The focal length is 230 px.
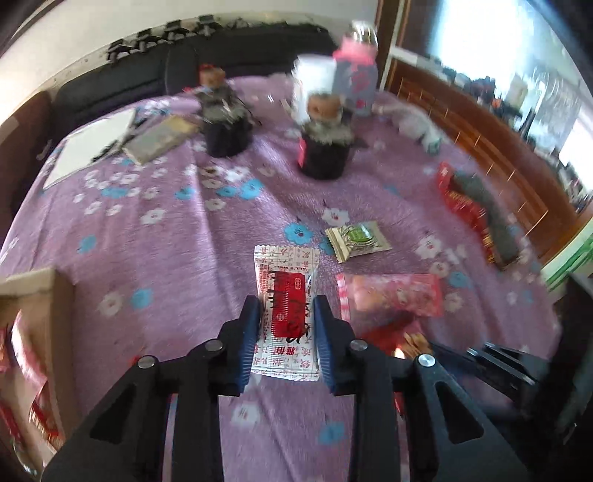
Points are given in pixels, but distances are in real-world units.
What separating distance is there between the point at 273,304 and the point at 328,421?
10.0 cm

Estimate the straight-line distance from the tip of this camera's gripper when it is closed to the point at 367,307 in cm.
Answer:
7.4

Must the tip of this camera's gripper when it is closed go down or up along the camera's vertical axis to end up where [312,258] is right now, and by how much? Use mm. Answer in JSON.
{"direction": "up", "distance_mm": 26}

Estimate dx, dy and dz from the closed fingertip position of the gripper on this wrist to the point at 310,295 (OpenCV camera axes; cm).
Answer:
(1.3, -0.7, -0.9)

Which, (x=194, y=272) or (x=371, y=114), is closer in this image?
(x=194, y=272)

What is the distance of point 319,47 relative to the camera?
99.5 cm

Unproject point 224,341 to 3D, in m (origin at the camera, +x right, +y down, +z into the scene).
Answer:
(-0.024, 0.039, 0.082)

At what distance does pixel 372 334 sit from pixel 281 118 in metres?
0.327

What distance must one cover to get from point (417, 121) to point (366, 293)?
0.314 metres

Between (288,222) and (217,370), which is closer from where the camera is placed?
(217,370)

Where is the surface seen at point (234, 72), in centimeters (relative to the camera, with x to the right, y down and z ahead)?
(-27.6, -92.3, 96.5)

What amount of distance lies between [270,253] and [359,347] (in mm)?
81

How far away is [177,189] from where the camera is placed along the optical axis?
23.0 centimetres

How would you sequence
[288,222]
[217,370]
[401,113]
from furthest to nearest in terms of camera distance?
[401,113] > [288,222] > [217,370]

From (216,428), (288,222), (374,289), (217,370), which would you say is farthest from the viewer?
(288,222)

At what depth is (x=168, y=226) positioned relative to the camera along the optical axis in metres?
0.199

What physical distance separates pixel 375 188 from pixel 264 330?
205mm

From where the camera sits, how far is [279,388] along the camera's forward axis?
13.6 cm

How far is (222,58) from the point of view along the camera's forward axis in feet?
2.915

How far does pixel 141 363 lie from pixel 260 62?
139.0cm

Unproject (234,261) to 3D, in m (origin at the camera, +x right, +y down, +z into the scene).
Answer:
(-0.042, 0.015, 0.185)

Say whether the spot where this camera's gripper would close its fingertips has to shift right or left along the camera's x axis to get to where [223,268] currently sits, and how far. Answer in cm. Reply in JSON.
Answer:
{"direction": "left", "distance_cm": 5.0}

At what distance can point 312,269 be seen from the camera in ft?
0.436

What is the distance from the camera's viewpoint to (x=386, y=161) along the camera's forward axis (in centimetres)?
28.1

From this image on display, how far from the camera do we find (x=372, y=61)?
29.5 centimetres

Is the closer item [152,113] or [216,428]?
[216,428]

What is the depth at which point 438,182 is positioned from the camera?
0.820ft
